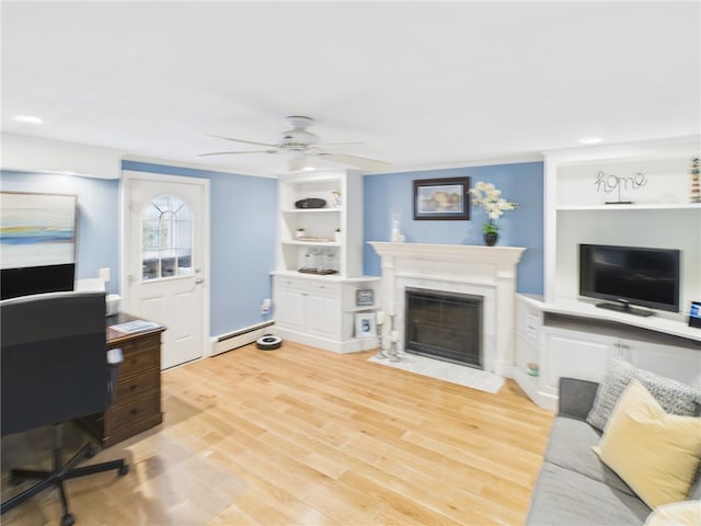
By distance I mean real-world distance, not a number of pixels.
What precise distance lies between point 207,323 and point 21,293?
6.48 ft

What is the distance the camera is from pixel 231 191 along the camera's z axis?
15.2 ft

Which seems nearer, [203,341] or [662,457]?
[662,457]

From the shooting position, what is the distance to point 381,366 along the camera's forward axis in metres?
4.21

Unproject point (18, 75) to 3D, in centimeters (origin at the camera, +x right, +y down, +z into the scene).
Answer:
(-155, -87, 172)

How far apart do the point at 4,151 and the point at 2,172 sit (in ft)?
0.68

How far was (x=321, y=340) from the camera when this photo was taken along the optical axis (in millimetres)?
4762

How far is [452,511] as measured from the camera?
207cm

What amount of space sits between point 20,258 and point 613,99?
4.26m

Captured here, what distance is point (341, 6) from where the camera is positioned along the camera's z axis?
1.15 meters

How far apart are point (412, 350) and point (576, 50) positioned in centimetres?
369

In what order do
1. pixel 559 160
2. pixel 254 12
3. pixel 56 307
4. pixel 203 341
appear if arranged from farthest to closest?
pixel 203 341, pixel 559 160, pixel 56 307, pixel 254 12

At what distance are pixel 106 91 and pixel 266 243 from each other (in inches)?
129

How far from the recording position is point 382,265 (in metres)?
4.73

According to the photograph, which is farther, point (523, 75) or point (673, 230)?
point (673, 230)

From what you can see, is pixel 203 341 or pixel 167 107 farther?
pixel 203 341

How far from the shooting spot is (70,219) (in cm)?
326

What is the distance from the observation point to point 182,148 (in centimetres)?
334

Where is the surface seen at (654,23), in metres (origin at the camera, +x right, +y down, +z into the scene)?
(1.02, -0.80, 1.24)

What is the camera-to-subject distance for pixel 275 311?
524cm

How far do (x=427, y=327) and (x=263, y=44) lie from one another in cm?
373

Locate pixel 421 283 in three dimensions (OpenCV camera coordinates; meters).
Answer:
(0.85, 0.24, 4.46)

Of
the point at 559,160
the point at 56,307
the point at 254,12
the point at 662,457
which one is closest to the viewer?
the point at 254,12
